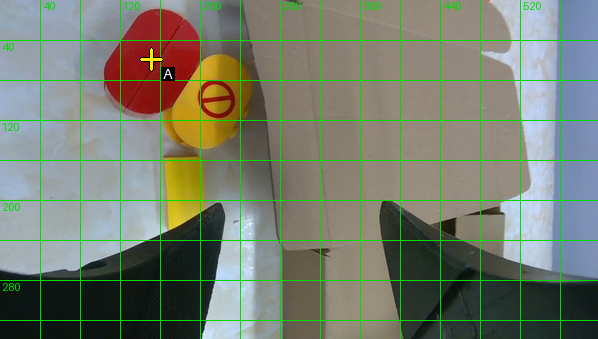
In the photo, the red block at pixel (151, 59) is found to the left of the gripper.
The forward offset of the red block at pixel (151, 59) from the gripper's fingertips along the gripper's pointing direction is 8 cm.
